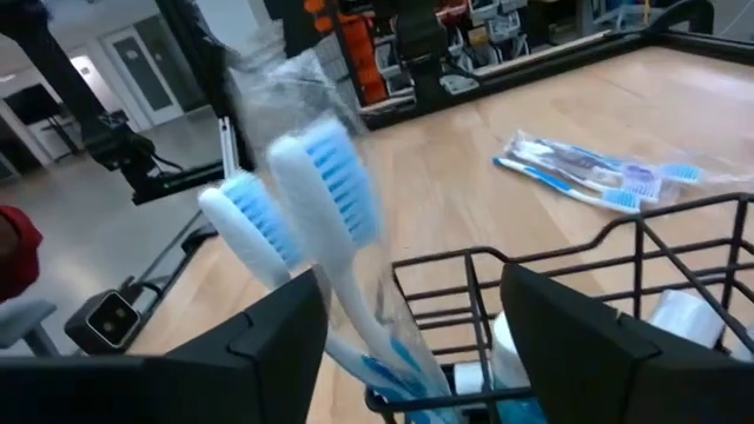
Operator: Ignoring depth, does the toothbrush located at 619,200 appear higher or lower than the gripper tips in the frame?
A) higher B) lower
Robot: A) higher
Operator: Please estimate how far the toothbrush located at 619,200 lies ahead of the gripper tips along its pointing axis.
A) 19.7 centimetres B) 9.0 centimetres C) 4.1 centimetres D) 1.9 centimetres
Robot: A) 19.7 centimetres
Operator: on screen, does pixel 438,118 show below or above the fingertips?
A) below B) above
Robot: B) above
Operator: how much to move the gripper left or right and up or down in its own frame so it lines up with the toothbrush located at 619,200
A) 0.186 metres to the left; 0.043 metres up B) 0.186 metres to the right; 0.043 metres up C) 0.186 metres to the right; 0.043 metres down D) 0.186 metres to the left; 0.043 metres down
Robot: C) 0.186 metres to the right; 0.043 metres down
